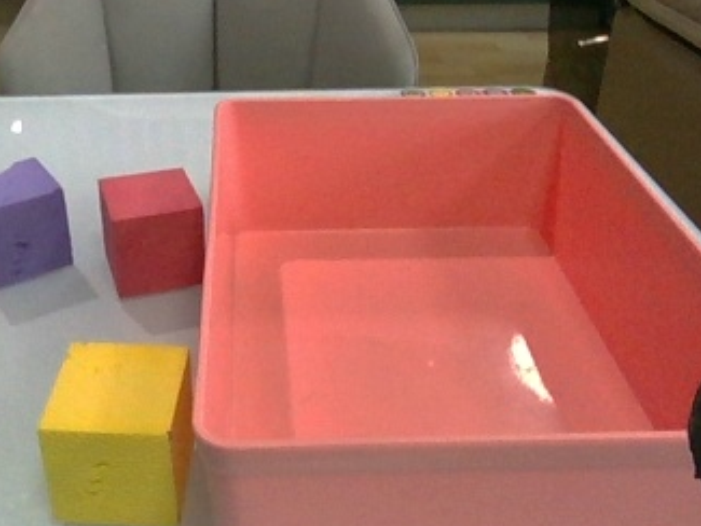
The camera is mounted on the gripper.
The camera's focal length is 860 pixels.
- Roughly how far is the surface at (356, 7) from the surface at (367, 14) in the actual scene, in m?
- About 0.018 metres.
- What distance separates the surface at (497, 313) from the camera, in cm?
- About 56.6 centimetres.
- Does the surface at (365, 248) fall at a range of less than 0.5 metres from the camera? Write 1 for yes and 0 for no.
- 0
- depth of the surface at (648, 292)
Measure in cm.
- About 49.2 centimetres.
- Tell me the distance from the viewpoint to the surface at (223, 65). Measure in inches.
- About 42.3 inches.
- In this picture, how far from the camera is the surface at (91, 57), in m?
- About 1.012 metres.
